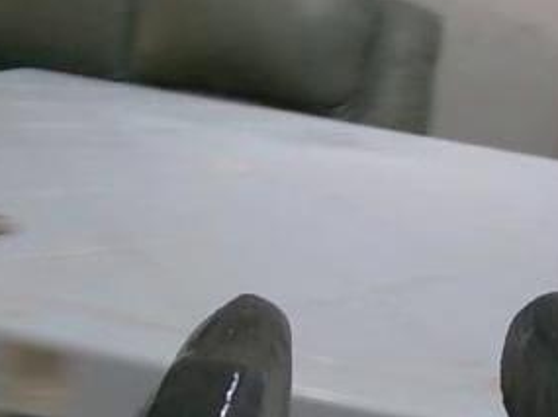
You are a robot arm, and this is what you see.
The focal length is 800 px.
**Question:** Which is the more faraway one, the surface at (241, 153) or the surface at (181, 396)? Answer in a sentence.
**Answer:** The surface at (241, 153) is deeper.

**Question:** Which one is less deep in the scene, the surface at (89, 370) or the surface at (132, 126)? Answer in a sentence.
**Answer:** The surface at (89, 370) is nearer.

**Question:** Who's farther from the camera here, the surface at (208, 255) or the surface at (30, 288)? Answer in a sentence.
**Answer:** My answer is the surface at (208, 255).

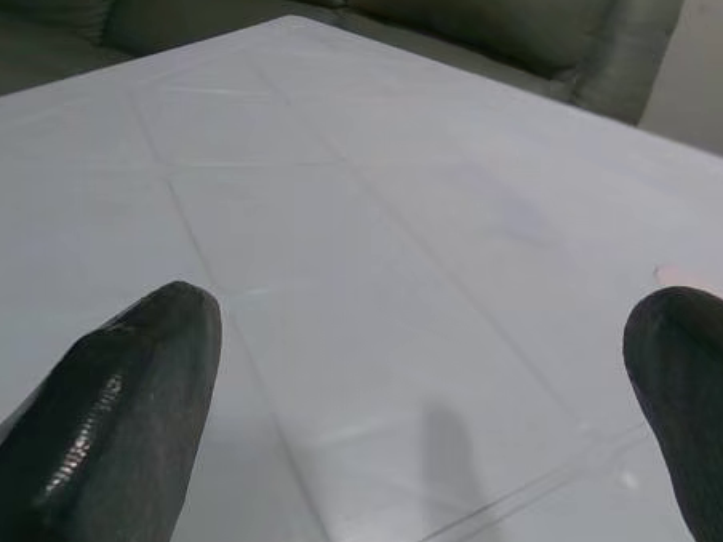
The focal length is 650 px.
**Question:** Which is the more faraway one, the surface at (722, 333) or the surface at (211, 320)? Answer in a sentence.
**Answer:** The surface at (211, 320) is deeper.

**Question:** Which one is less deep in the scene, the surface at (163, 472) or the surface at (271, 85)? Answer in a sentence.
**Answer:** The surface at (163, 472) is nearer.

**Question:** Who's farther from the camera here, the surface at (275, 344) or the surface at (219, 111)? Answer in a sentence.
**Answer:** My answer is the surface at (219, 111).

